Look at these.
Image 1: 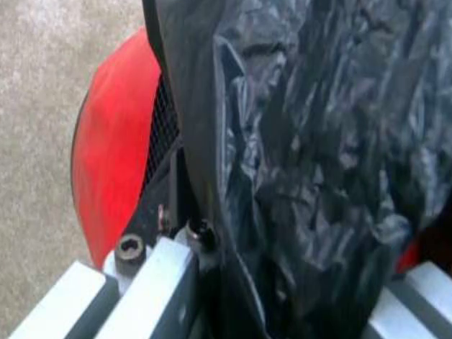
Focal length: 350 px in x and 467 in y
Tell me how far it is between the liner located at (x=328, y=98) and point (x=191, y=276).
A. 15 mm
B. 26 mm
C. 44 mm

C

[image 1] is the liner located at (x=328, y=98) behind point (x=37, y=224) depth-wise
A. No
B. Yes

A

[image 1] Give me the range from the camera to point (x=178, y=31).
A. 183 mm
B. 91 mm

B

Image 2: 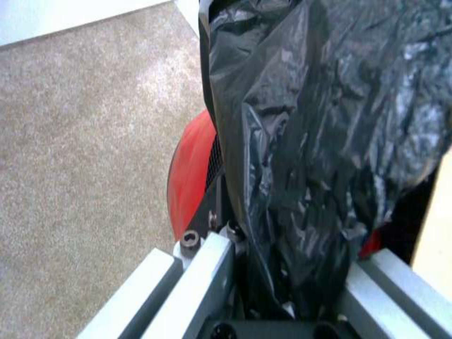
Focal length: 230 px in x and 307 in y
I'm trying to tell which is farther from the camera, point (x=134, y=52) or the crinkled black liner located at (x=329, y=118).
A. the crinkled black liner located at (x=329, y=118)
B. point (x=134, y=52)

B

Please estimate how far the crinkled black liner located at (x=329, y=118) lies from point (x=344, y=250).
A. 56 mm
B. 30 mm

B

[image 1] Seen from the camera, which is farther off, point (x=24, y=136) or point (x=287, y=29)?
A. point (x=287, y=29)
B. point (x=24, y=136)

B

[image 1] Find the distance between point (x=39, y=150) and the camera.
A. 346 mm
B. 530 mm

B

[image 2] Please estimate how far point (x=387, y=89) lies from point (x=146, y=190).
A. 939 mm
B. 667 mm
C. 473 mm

C

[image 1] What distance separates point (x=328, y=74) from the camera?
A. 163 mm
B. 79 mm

B

